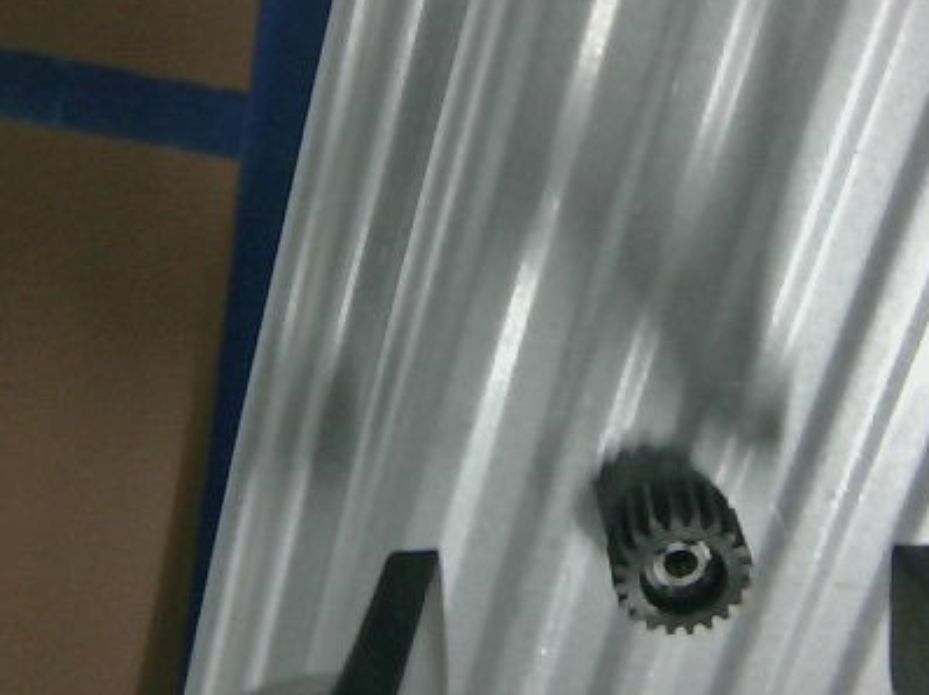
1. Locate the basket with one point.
basket not found
2. How far left or right of the fingertips is the ribbed metal tray at column 535, row 3?
left by 1.8 cm
